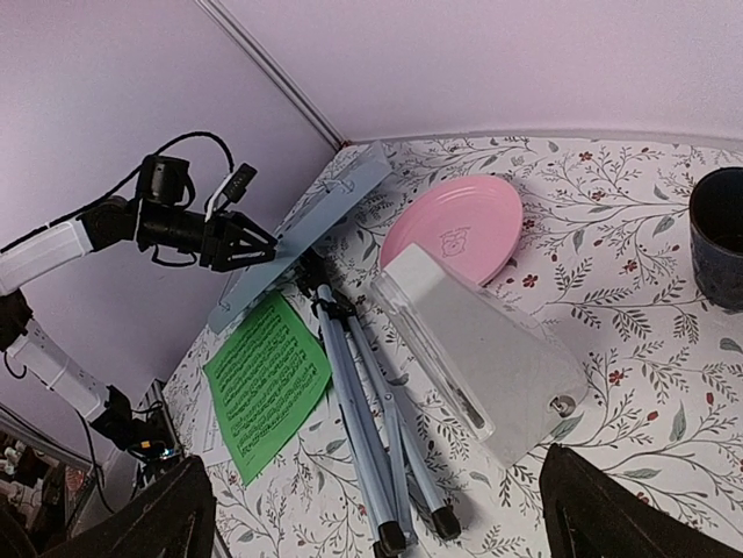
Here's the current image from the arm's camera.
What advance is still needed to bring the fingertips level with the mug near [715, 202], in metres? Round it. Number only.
0.18
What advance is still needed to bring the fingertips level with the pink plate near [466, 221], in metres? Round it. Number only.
0.42
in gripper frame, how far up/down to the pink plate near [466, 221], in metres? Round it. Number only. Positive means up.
-0.06
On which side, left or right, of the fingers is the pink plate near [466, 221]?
right
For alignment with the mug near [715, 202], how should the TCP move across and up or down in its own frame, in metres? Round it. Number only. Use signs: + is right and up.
(+0.28, +0.04)
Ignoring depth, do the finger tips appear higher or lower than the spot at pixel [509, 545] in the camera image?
higher
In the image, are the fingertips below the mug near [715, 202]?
yes
